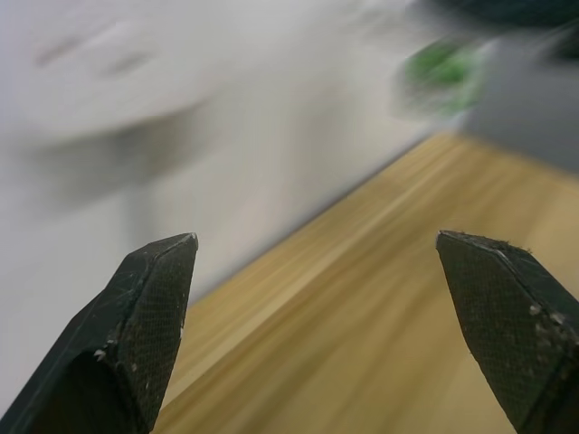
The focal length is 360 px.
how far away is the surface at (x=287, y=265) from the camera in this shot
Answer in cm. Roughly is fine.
33 centimetres.
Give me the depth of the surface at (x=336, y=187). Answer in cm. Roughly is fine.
42 centimetres.
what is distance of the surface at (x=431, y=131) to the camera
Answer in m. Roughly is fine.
0.58 metres.
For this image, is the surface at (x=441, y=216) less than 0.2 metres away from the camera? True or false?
False.
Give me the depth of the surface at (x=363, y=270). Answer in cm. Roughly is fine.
33 centimetres.
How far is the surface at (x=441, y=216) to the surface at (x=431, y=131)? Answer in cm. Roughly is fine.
23 centimetres.
